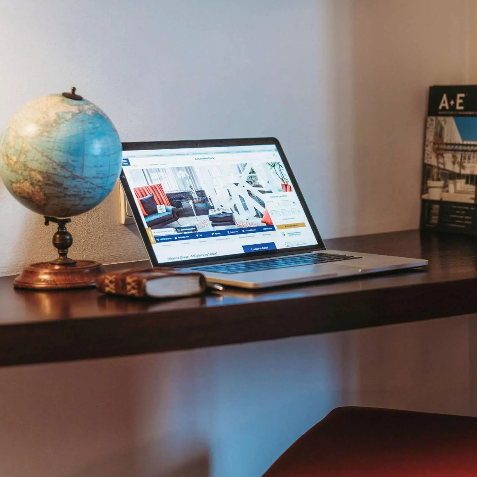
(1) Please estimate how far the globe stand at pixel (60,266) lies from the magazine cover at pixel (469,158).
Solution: about 0.86 m
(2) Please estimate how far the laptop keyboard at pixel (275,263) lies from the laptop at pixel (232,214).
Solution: about 0.16 m
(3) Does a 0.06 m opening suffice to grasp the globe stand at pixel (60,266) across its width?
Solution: no
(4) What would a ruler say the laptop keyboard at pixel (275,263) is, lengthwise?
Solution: about 0.26 m
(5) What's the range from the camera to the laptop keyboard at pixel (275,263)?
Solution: about 1.70 m
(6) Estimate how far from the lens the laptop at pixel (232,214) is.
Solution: about 1.81 m
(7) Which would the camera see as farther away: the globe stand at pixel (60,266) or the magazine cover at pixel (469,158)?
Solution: the magazine cover
